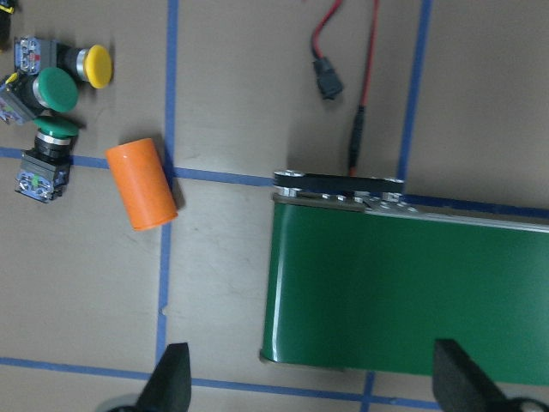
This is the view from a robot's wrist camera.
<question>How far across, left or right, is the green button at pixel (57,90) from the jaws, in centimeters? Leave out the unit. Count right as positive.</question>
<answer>-20.7</answer>
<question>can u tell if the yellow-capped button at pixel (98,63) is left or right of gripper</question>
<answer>left</answer>
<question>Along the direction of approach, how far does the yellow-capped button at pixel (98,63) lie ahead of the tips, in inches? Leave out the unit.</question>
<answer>8.8</answer>
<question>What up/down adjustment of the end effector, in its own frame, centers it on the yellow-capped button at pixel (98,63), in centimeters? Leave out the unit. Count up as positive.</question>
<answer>16.5</answer>
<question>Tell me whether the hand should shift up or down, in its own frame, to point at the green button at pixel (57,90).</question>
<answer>up</answer>
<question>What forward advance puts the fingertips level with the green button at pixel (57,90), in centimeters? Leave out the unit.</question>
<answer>20.5</answer>
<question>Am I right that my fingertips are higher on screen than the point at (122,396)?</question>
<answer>yes</answer>
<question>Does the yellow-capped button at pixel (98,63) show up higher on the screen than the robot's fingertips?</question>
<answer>yes</answer>
